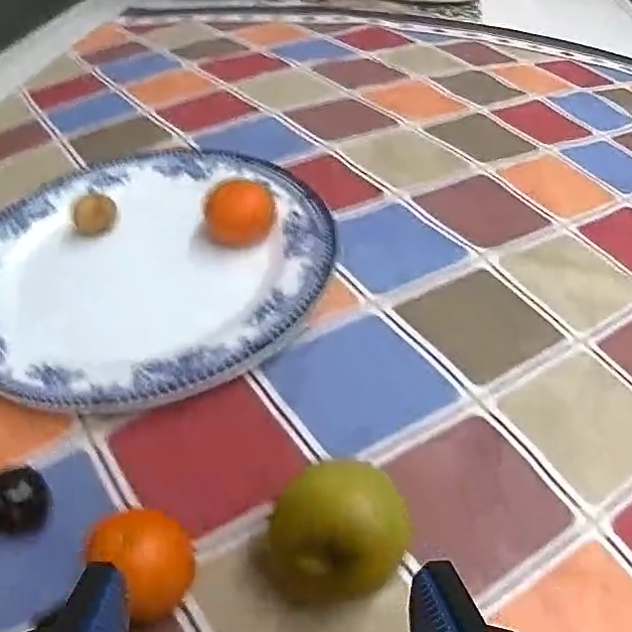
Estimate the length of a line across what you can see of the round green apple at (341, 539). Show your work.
Physical size: about 4.4 cm
Endpoints: (275, 506), (397, 567)
Size in the image = sqrt((397 - 275)^2 + (567 - 506)^2) = 136 px
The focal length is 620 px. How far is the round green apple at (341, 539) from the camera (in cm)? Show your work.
Distance = focal length * physical size / size in the image = 620 * 4.4 / 136 = 20.1 cm
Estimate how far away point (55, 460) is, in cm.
26.1
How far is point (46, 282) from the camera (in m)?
0.33
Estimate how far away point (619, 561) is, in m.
0.21
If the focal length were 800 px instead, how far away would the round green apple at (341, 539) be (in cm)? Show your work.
Distance = focal length * physical size / size in the image = 800 * 4.4 / 136 = 25.9 cm
